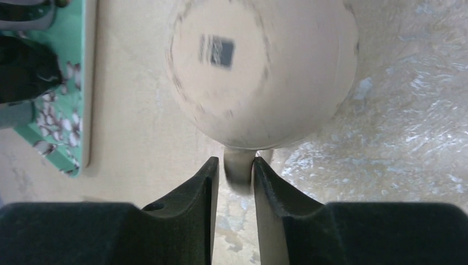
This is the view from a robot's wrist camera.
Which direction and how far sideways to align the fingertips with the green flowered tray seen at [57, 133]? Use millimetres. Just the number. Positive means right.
-273
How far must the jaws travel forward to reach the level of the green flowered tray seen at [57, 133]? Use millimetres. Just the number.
146
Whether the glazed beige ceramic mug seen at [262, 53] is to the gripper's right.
Yes.
